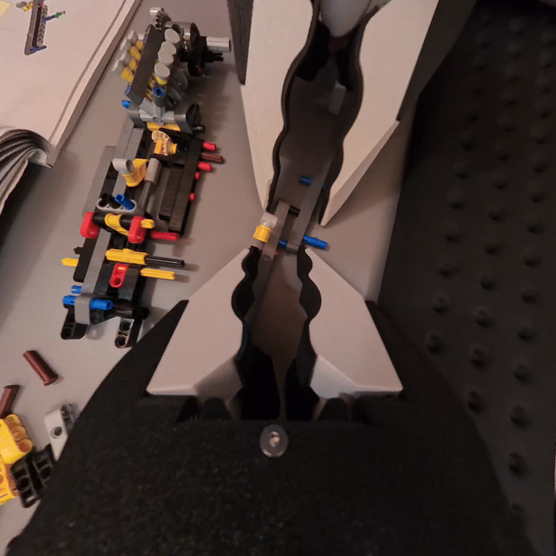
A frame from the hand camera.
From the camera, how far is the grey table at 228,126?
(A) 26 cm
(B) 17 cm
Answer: (B) 17 cm
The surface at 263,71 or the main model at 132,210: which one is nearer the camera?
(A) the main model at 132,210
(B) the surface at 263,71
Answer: (B) the surface at 263,71
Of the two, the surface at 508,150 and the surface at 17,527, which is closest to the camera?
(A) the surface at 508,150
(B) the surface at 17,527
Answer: (B) the surface at 17,527
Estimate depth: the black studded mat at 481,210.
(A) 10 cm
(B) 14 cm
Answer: (B) 14 cm
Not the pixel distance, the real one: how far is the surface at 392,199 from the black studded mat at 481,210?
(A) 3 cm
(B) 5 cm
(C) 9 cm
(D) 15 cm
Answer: (B) 5 cm
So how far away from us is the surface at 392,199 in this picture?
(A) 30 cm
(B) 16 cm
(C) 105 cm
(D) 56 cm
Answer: (B) 16 cm
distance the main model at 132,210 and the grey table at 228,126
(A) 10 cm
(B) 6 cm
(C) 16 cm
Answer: (A) 10 cm
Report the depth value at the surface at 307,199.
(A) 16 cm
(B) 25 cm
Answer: (A) 16 cm
